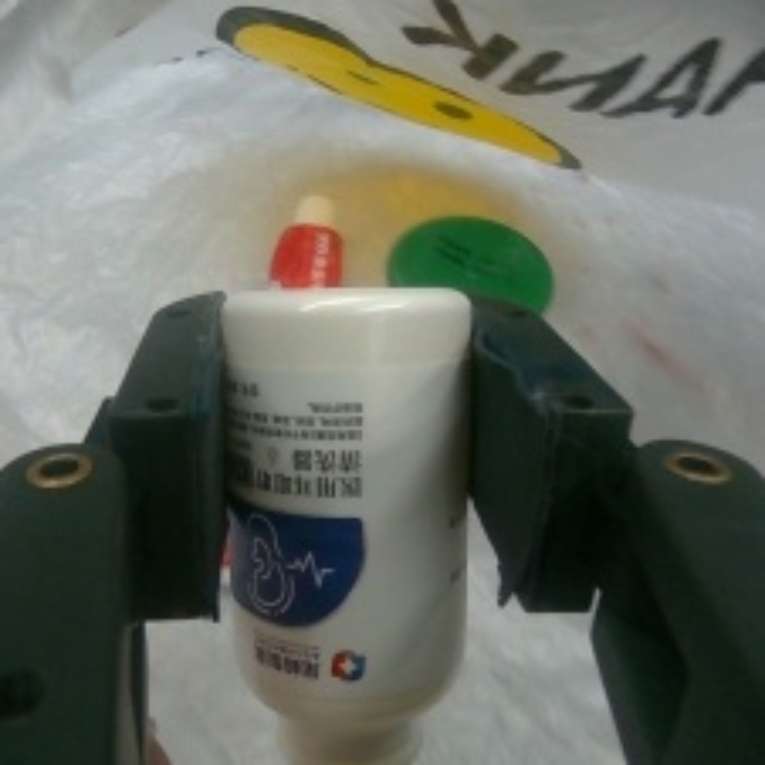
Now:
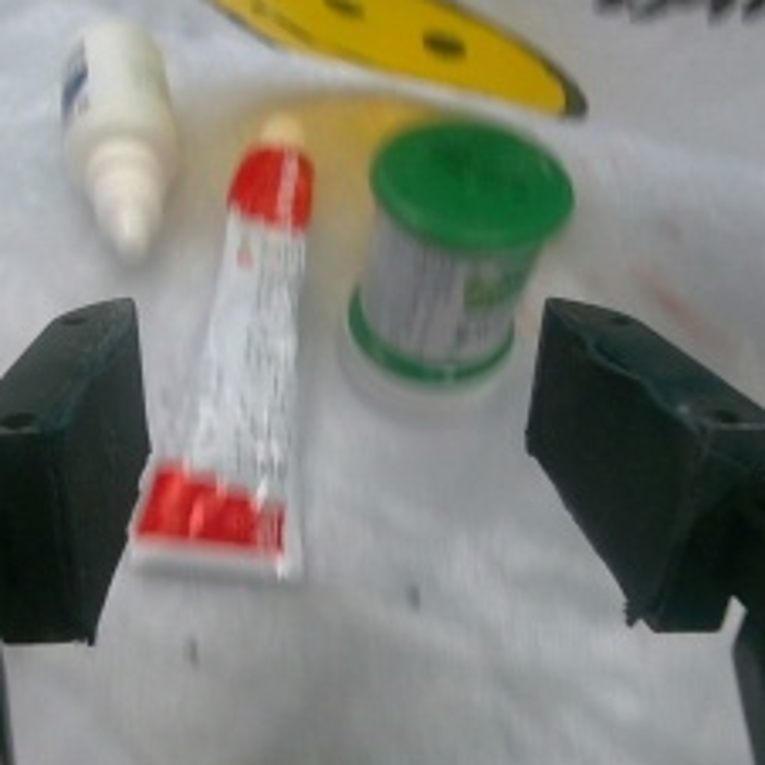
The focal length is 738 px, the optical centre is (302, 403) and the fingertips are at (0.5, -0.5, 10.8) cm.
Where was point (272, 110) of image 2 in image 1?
[305, 181]
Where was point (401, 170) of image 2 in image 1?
[413, 254]
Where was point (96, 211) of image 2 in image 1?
[157, 283]
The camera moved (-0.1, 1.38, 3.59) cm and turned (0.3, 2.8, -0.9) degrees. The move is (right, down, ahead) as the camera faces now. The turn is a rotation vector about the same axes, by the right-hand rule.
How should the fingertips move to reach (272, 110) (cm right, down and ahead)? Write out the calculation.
Match in image 1: (305, 181)
Lens distortion: small
Corrected for the turn = (305, 181) rotated by (-0.3, -2.8, 0.9) degrees = (272, 185)
Parallax in y = 185 - 110 = 75 px
Pixels from centre = 185 - 403 = -218 px
Depth = (focal length × move down - pixels from centre × move ahead) / parallax = (738 × 1.38 - (-218) × 3.59) / 75 = (1018.44 - (-782.62)) / 75 = 1801.06 / 75 = 24.0 cm
Right of the camera = (x - centre x) × depth / focal length = (272 - 302) × 24.0 / 738 = -1.0 cm
Down from the camera = (y - centre y) × depth / focal length = (110 - 403) × 24.0 / 738 = -9.5 cm
Offset = (right, down, depth) - fingertips = (-1.0, -9.5, 24.0) - (0.5, -0.5, 10.8) = (-1.5, -9.0, 13.2) cm
Between the fingers? no
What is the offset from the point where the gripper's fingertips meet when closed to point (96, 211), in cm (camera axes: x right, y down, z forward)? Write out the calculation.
Match in image 1: (157, 283)
Lens distortion: small
Corrected for the turn = (157, 283) rotated by (-0.3, -2.8, 0.9) degrees = (121, 283)
Parallax in y = 283 - 211 = 72 px
Pixels from centre = 283 - 403 = -120 px
Depth = (focal length × move down - pixels from centre × move ahead) / parallax = (738 × 1.38 - (-120) × 3.59) / 72 = (1018.44 - (-430.8)) / 72 = 1449.24 / 72 = 20.1 cm
Right of the camera = (x - centre x) × depth / focal length = (96 - 302) × 20.1 / 738 = -5.6 cm
Down from the camera = (y - centre y) × depth / focal length = (211 - 403) × 20.1 / 738 = -5.2 cm
Offset = (right, down, depth) - fingertips = (-5.6, -5.2, 20.1) - (0.5, -0.5, 10.8) = (-6.1, -4.7, 9.3) cm
Between the fingers? no
